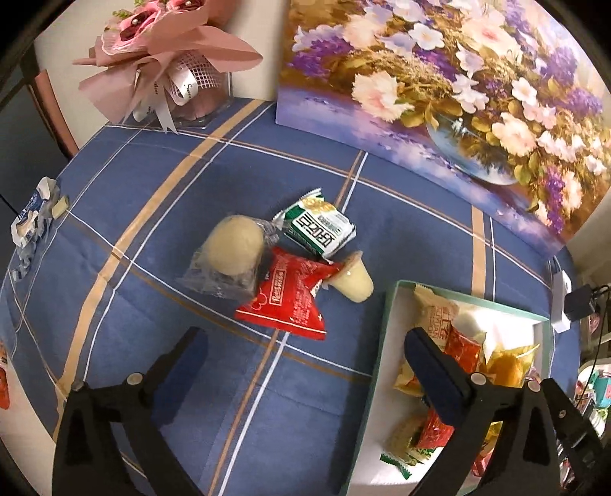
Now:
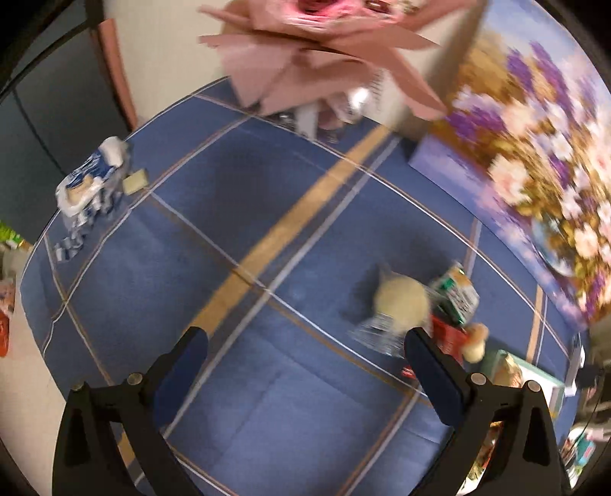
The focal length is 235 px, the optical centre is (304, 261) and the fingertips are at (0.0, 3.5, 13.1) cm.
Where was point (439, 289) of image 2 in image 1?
[285, 221]
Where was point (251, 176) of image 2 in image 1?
[131, 177]
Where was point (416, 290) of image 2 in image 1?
[248, 226]
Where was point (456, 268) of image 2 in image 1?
[311, 196]
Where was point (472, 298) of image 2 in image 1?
[338, 224]
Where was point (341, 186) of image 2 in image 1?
[197, 160]
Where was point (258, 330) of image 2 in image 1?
[123, 294]
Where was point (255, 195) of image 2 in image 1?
[131, 190]
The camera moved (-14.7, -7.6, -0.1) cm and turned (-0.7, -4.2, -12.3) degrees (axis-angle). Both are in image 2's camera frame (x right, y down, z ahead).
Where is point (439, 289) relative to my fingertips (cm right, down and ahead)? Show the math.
Same point in image 1: (285, 221)
Lens distortion: too large to triangulate
Depth by eye ≈ 23.4 cm
Right of the camera ≈ 15.4 cm
Down from the camera ≈ 3.2 cm
From the fingertips = (right, down, depth) − fingertips = (15.4, 3.2, 23.4) − (0.0, 3.5, 13.1) = (15.4, -0.3, 10.3) cm
Would the fingertips close on that exact spot? no
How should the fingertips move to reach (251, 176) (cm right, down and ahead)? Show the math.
Same point in image 1: (131, 177)
Lens distortion: too large to triangulate
Depth by eye ≈ 29.8 cm
Right of the camera ≈ -7.2 cm
Down from the camera ≈ -11.6 cm
From the fingertips = (right, down, depth) − fingertips = (-7.2, -11.6, 29.8) − (0.0, 3.5, 13.1) = (-7.2, -15.1, 16.7) cm
Would the fingertips close on that exact spot? no
